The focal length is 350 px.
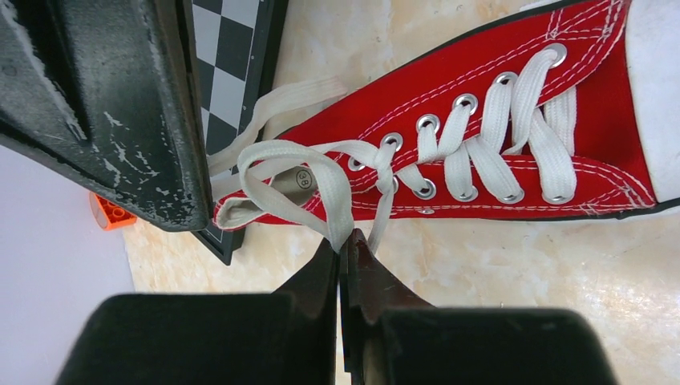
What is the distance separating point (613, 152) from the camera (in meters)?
0.112

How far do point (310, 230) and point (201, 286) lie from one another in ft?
0.647

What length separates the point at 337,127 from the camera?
0.561 ft

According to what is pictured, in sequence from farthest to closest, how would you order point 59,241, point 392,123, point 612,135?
point 59,241, point 392,123, point 612,135

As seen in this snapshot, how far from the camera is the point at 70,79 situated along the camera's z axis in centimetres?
7.0

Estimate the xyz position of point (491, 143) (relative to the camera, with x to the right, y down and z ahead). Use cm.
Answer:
(5.4, -1.8, 12.8)

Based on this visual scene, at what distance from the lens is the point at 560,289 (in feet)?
0.562

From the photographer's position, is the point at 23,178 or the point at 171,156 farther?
the point at 23,178

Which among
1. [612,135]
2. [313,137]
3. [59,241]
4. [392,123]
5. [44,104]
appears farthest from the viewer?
[59,241]

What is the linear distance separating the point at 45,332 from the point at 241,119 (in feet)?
1.362

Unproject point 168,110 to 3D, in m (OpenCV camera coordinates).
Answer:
(-0.039, -0.018, 0.075)

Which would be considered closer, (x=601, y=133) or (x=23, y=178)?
(x=601, y=133)

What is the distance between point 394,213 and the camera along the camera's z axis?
0.155 meters

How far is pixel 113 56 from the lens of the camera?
0.069 meters

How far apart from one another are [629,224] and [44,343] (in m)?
0.598

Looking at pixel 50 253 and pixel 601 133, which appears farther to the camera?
pixel 50 253

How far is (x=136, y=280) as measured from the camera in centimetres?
49.7

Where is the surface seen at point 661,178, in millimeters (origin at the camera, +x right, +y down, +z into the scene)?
(99, -4, 107)

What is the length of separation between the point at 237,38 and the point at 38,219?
0.374 m

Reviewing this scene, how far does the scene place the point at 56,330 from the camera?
1.435 feet

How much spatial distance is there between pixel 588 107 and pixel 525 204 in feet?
0.128

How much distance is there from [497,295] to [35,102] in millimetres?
205

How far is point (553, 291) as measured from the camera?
17.3 centimetres
